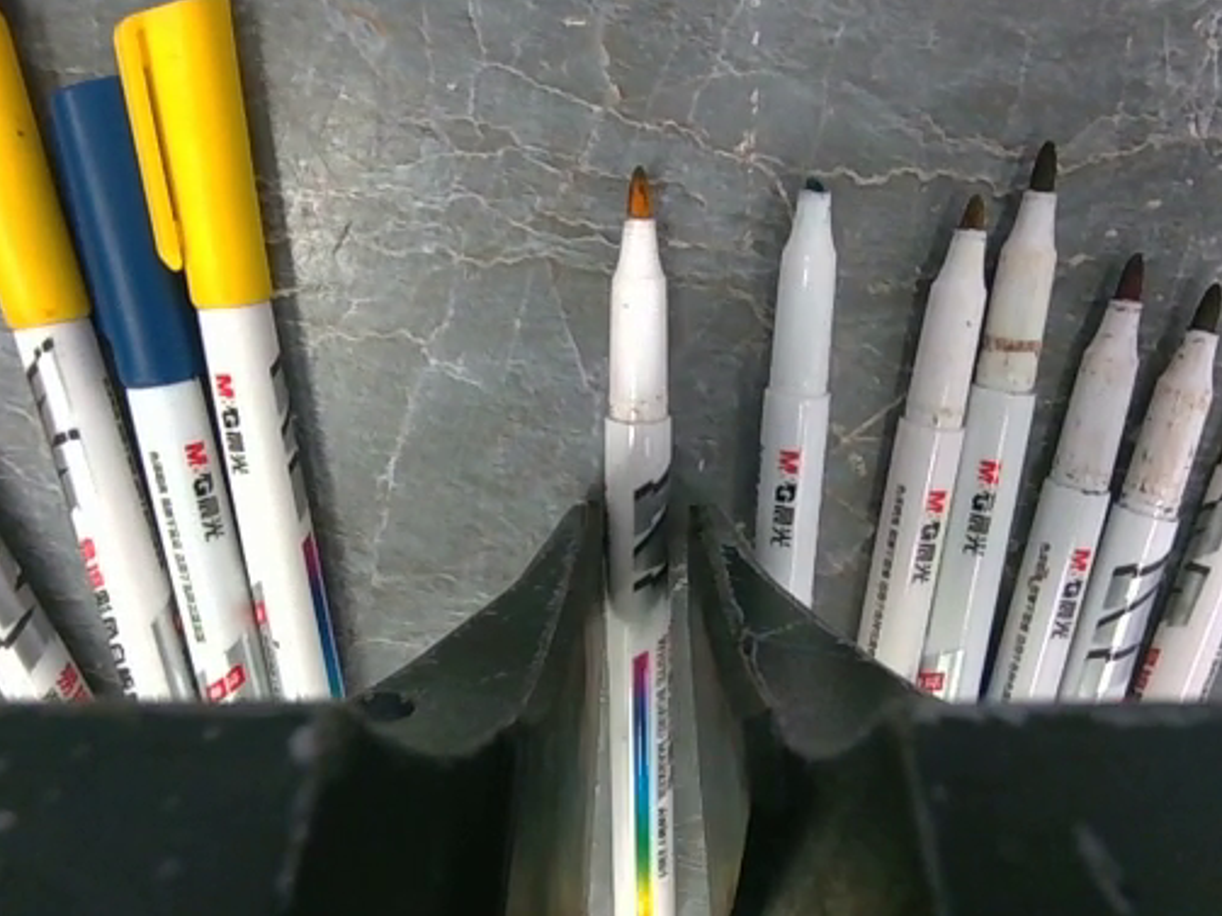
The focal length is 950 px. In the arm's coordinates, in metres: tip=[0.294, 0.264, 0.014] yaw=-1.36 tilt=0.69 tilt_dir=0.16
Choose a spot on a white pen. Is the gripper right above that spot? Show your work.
White pen: pixel (926, 455)
Where the gripper would land: (646, 535)
Gap right in the image ≈ 0.042 m
Gap up in the image ≈ 0.014 m
Image right, in the arm's axes = (cos(yaw), sin(yaw)) = (cos(-1.36), sin(-1.36)) = (0.209, -0.978)
Image up, in the arm's axes = (-sin(yaw), cos(yaw)) = (0.978, 0.209)
Move = gap right * image right + gap up * image up = 0.042 * (0.209, -0.978) + 0.014 * (0.978, 0.209) = (0.022, -0.038) m
Goal = tip + move = (0.294, 0.264) + (0.022, -0.038) = (0.316, 0.226) m
Length of the move = sqrt(0.022^2 + (-0.038)^2) = 0.044 m
Lined up (within 0.02 m)? 0.044 >= 0.02, so no
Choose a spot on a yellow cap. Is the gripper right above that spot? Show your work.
Yellow cap: pixel (180, 74)
Where the gripper would land: (646, 535)
Gap right in the image ≈ -0.060 m
Gap up in the image ≈ 0.067 m
Image right, in the arm's axes = (cos(yaw), sin(yaw)) = (cos(-1.36), sin(-1.36)) = (0.209, -0.978)
Image up, in the arm's axes = (-sin(yaw), cos(yaw)) = (0.978, 0.209)
Move = gap right * image right + gap up * image up = -0.060 * (0.209, -0.978) + 0.067 * (0.978, 0.209) = (0.053, 0.073) m
Goal = tip + move = (0.294, 0.264) + (0.053, 0.073) = (0.347, 0.337) m
Length of the move = sqrt(0.053^2 + 0.073^2) = 0.090 m
Lined up (within 0.02 m)? 0.090 >= 0.02, so no
